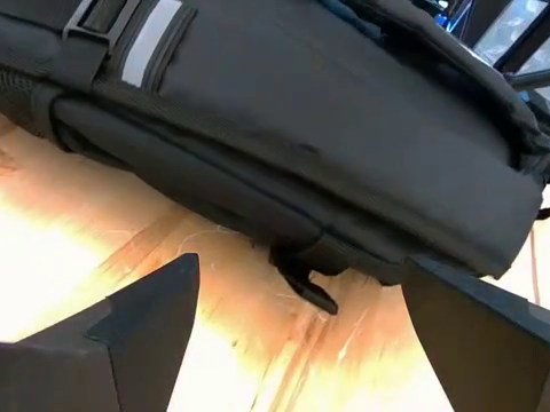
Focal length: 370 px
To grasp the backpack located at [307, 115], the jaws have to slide right.
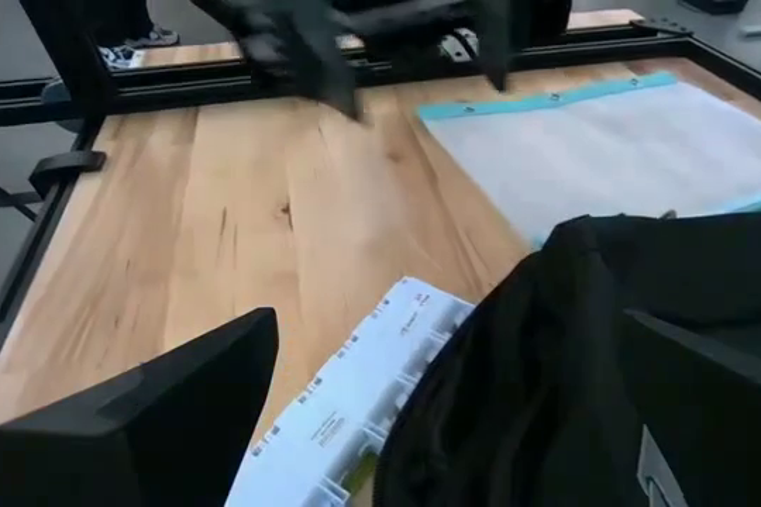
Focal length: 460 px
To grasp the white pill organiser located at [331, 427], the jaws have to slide left.
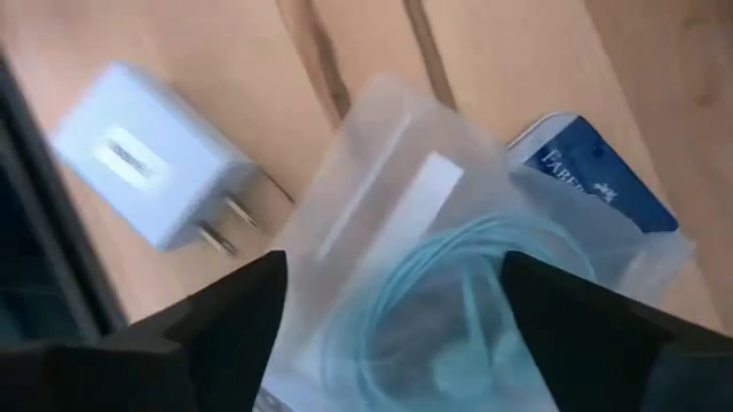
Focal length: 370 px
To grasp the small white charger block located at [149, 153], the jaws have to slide left.
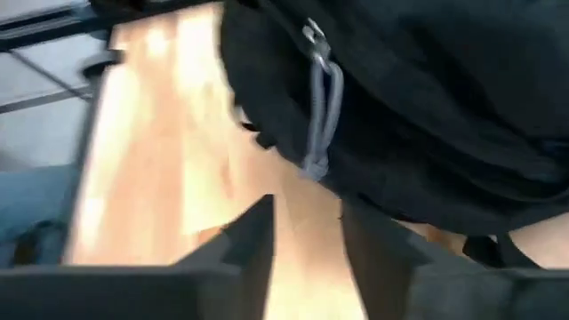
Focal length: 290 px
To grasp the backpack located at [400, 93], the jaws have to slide right.
